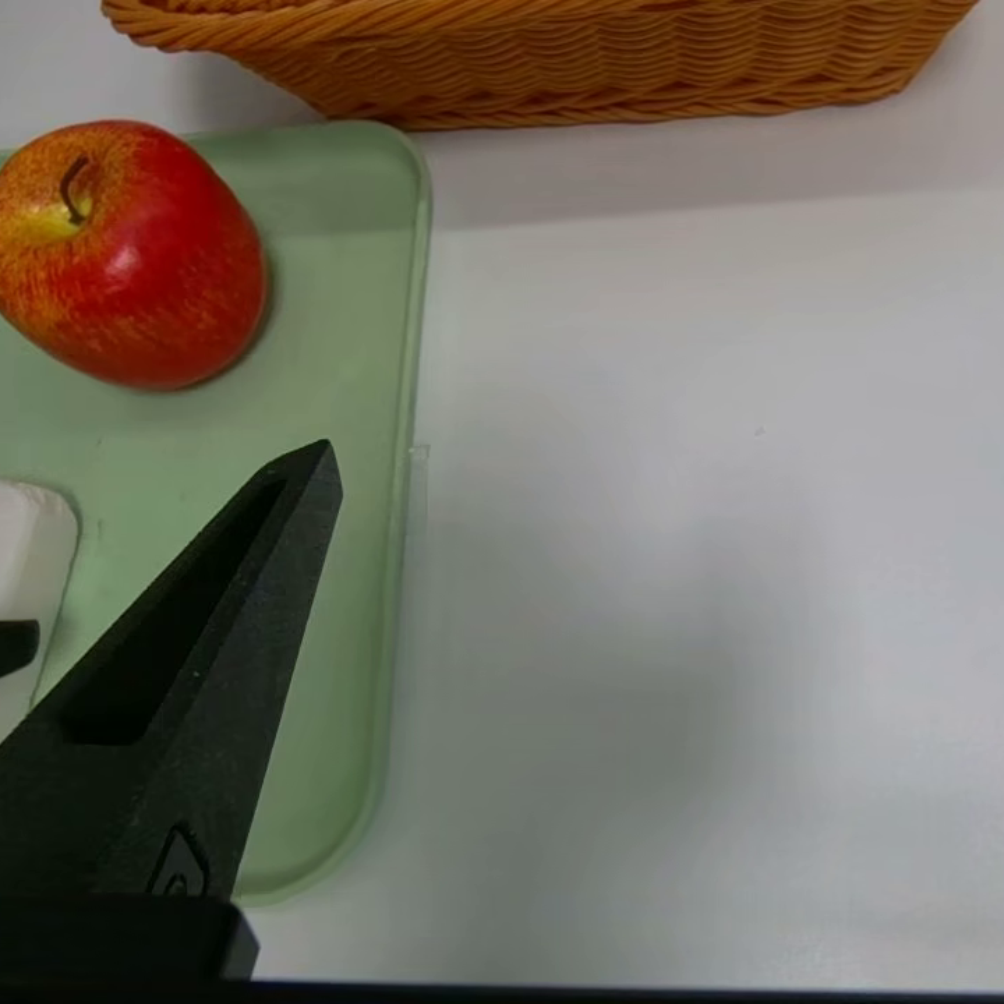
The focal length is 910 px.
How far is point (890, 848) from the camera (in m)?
0.240
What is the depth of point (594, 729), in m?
0.260
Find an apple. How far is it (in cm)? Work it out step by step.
Location: (124, 276)
Endpoints: (70, 365), (182, 140)
Apparent size = √((182 − 70)² + (365 − 140)²) = 251 px
Real size ≈ 7.5 cm
Distance = focal length × real size / apparent size = 910 × 7.5 / 251 = 27.2 cm
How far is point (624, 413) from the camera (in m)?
0.293
